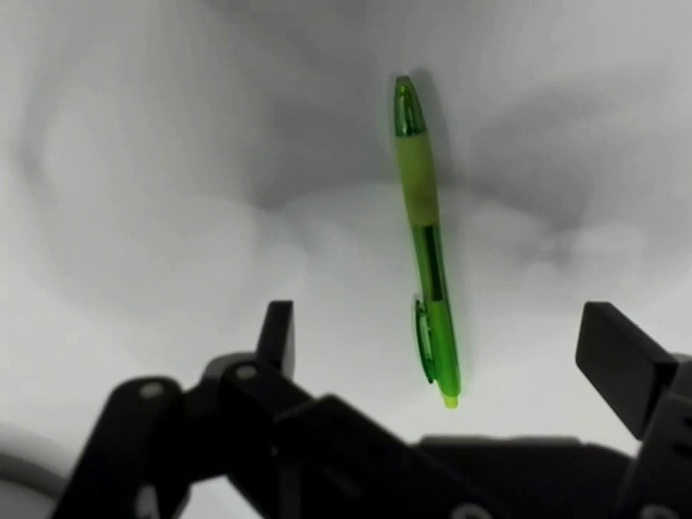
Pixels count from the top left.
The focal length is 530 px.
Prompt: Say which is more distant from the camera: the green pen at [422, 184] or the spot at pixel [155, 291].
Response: The spot at pixel [155, 291].

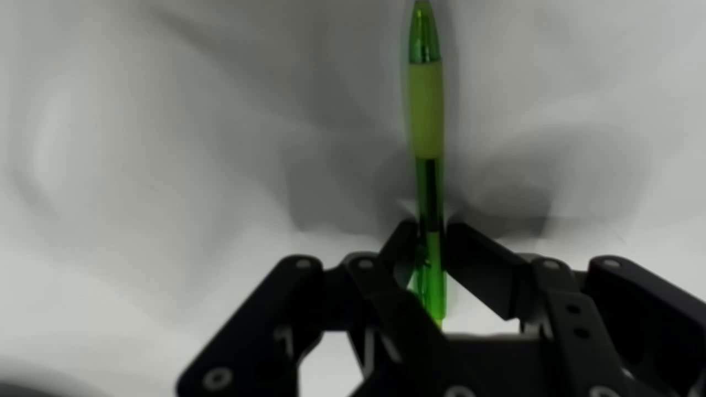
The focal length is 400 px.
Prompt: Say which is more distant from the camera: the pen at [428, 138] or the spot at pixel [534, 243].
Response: The spot at pixel [534, 243].

